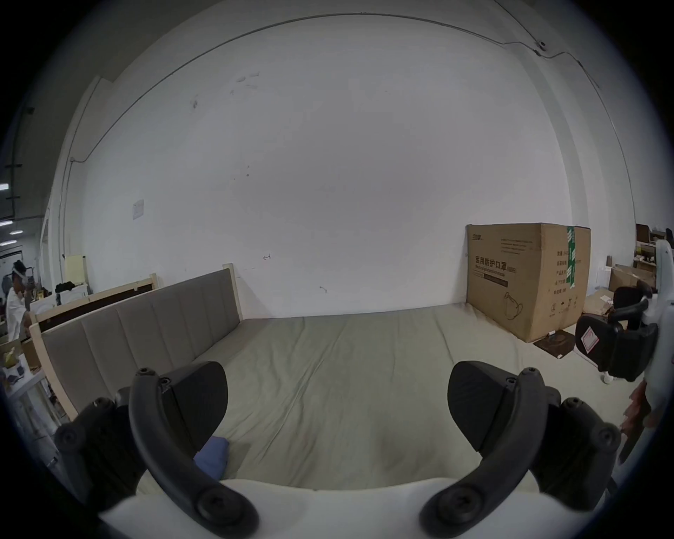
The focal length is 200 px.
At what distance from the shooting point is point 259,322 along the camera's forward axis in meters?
1.14

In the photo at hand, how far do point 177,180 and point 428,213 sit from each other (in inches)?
70.84

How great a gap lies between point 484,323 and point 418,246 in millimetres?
566

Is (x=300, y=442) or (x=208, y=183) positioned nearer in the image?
(x=300, y=442)

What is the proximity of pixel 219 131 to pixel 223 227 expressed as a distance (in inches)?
28.86

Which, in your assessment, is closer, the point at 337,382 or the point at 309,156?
the point at 337,382

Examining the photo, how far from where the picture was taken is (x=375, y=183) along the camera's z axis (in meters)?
1.05

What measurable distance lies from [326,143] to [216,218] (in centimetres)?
85.4

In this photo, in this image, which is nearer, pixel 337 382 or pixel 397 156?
pixel 337 382

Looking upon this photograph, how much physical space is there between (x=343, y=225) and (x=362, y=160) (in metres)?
0.40

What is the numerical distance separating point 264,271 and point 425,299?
1011 millimetres

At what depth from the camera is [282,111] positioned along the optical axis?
99.6 cm

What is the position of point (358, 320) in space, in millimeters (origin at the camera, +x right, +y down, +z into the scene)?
(116, 273, 1067)

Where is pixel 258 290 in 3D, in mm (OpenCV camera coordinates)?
(-501, 125, 1209)

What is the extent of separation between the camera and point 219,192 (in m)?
1.11

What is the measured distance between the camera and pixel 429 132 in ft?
3.14

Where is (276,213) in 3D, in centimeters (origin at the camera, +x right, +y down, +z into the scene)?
(-35.9, -34.1, 112.1)

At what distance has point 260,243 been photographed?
3.800 feet

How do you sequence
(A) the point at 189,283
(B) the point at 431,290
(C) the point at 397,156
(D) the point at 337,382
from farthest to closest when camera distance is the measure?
1. (B) the point at 431,290
2. (C) the point at 397,156
3. (A) the point at 189,283
4. (D) the point at 337,382

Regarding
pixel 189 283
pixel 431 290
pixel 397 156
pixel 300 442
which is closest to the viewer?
pixel 300 442

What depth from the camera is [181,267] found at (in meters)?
1.22

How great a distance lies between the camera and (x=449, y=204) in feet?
3.40

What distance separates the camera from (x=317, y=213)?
1.11m
